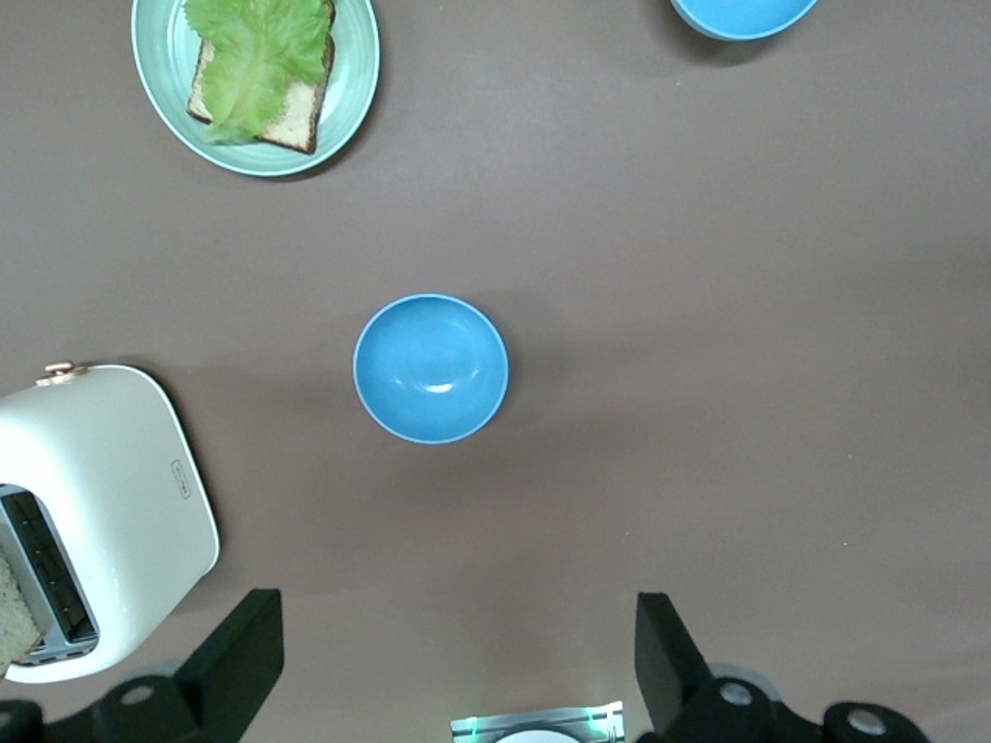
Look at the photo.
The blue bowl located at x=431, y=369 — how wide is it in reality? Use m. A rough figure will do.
Around 0.14 m
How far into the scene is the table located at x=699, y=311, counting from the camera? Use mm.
Around 563 mm
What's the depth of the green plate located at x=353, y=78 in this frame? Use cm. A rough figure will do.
Around 50 cm
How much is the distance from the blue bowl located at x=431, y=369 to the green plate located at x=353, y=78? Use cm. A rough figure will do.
Around 26 cm
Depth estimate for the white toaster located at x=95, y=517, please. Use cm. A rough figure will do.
Around 45 cm
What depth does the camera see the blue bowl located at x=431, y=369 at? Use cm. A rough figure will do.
Around 56 cm
